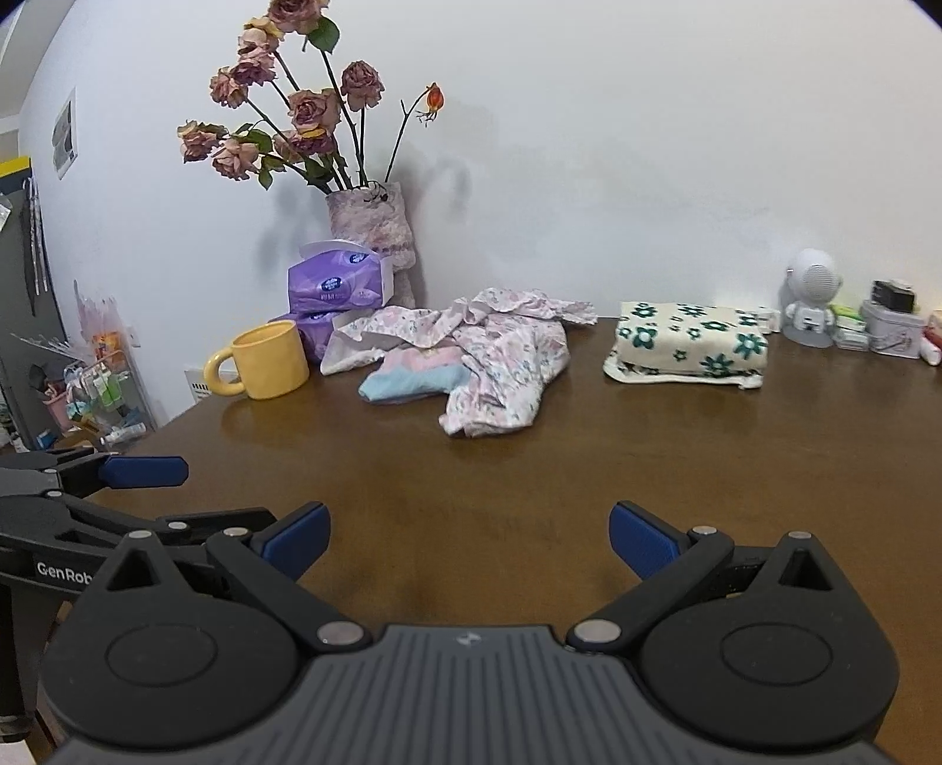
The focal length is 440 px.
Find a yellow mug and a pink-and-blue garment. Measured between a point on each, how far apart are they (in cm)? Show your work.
Yellow mug: pixel (265, 361), depth ≈ 50.5 cm
Pink-and-blue garment: pixel (413, 373), depth ≈ 46.3 cm
Offset in the image plane ≈ 19.6 cm
Depth offset = 50.5 − 46.3 = 4.2 cm
Total distance = √(offset in the image plane² + depth offset²) = √(19.6² + 4.2²) = 20.0 cm
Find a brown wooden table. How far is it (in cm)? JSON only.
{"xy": [706, 470], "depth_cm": 29.8}
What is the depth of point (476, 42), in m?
0.52
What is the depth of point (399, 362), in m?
0.52
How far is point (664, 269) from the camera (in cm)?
59.5
